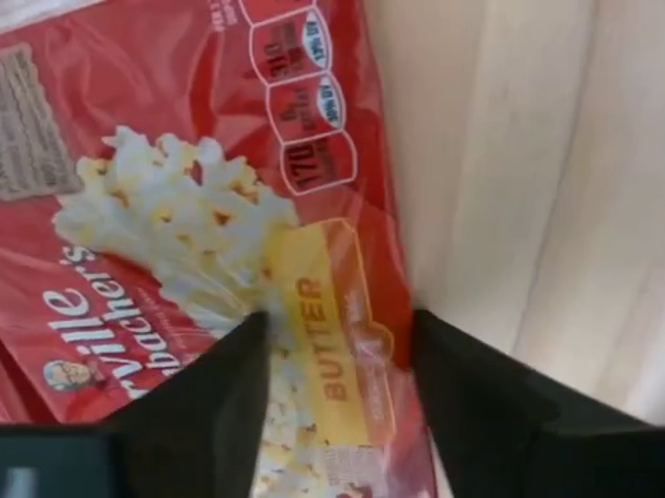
Q: Looking at this photo, what's the depth of the point at (x=439, y=91), in meters? Leave out the unit.
A: 0.078
Q: How far does the camera sit from the point at (x=142, y=314), in meters? Leave out the unit.
A: 0.105
Q: Could you estimate how far the point at (x=90, y=220) is from the camera, in meters? Leave out the unit.
A: 0.094
Q: Looking at this photo, what's the depth of the popcorn bag seen at (x=209, y=263), in meters? Leave out the unit.
A: 0.097
Q: How far into the scene is the point at (x=660, y=40), counting from the camera, in meters? Leave out the unit.
A: 0.071
Q: Estimate how far from the lens the point at (x=89, y=75) is. (Unit: meters) Leave out the unit.
A: 0.082
Q: Where along the depth axis is the point at (x=207, y=204), counting from the camera, in meters? Leave out the unit.
A: 0.091
